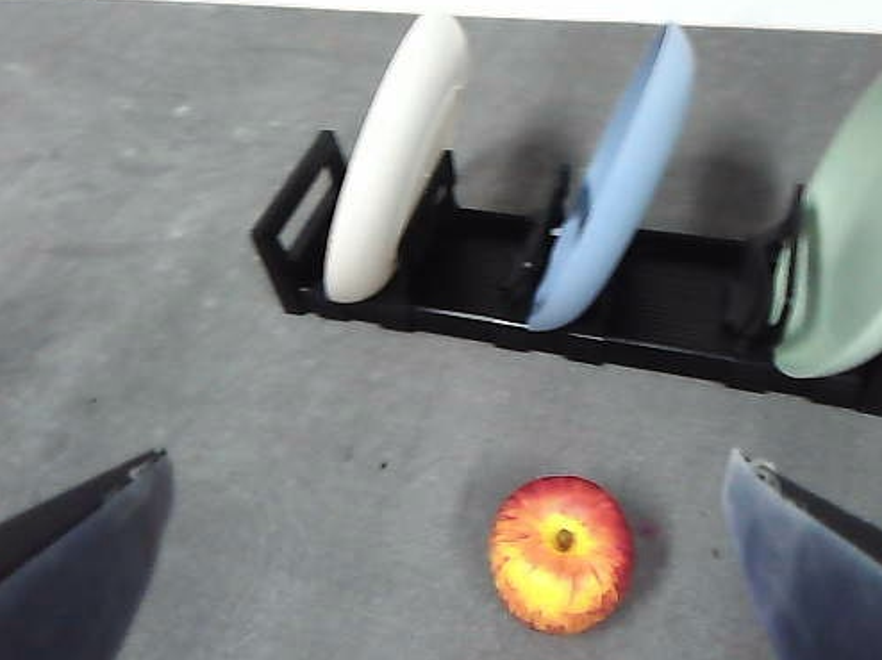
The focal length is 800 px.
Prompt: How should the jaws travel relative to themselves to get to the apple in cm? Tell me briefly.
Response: Estimate: 4.5 cm right, 16.8 cm down and 19.5 cm forward.

